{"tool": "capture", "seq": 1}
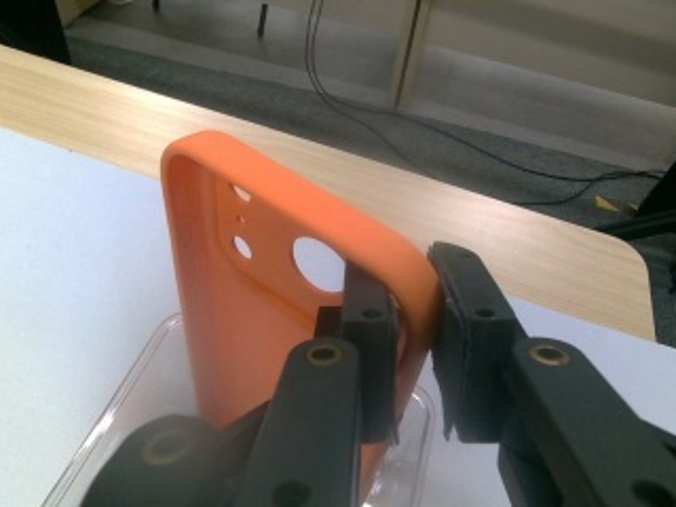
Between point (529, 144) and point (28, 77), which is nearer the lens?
point (28, 77)

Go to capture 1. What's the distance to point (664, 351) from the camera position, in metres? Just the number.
0.25

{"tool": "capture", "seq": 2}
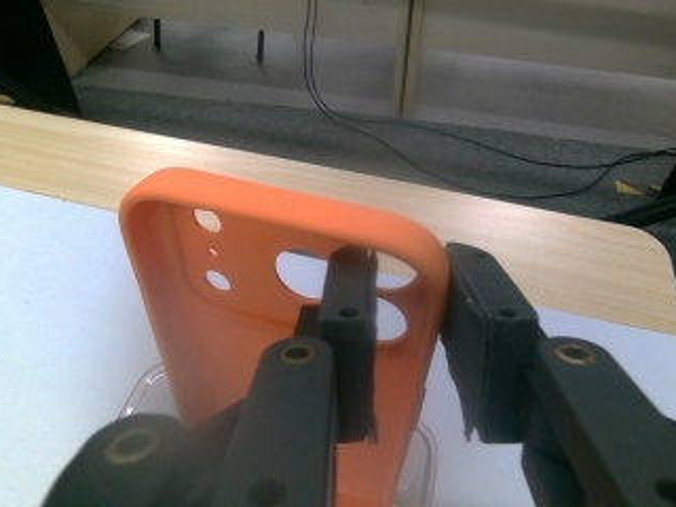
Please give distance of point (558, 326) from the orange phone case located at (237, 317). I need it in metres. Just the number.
0.20

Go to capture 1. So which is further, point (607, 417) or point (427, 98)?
point (427, 98)

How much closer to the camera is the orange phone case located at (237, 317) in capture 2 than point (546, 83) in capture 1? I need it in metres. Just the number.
1.55

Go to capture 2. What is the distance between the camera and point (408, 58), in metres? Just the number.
1.32

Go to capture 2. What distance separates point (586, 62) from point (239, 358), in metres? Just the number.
1.39

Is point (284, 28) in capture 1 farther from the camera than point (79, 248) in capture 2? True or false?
true

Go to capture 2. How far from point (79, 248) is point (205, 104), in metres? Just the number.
1.42

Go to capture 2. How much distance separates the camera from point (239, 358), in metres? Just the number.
0.13

